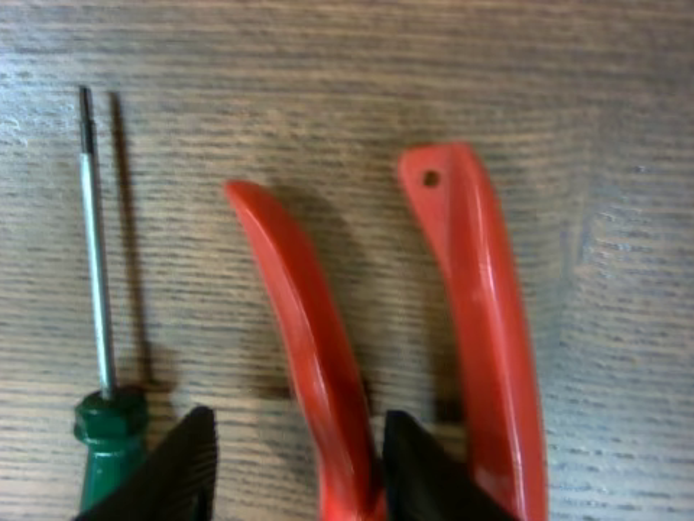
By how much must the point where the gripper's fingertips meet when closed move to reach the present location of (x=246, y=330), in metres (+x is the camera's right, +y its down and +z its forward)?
(-0.013, -0.019, 0.010)

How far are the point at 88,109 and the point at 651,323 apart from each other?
12.8 centimetres

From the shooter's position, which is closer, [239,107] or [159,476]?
[159,476]

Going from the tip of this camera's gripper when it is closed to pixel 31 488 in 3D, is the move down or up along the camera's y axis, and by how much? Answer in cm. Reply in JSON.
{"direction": "down", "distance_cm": 2.4}

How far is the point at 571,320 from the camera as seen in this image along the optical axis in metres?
0.106

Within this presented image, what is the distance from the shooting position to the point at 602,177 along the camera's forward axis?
10.0 centimetres

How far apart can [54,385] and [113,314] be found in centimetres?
2.5

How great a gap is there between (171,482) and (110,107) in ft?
0.248

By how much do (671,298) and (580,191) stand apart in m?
0.031

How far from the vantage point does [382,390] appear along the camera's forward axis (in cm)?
10.8

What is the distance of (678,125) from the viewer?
0.098m

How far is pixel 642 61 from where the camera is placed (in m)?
0.095

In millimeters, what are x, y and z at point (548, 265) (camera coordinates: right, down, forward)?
(42, 1, 103)

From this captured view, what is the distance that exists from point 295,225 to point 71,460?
0.277ft

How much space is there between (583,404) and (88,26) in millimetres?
134

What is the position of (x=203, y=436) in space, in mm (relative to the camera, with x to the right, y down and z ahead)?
(-25, 31, 79)

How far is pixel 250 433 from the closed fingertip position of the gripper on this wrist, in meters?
0.022

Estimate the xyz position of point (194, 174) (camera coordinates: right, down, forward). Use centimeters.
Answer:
(-3.3, -1.8, 9.8)

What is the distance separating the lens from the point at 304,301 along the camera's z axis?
0.289 ft

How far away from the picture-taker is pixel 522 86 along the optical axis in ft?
0.314

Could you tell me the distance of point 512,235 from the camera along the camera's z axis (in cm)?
10.2

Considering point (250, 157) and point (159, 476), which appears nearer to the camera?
point (159, 476)

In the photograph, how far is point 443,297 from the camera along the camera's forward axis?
0.341 ft

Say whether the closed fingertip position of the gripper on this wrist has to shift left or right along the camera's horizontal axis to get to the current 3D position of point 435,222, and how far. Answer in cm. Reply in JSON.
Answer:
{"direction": "right", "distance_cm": 2.6}

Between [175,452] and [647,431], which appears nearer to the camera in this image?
[175,452]
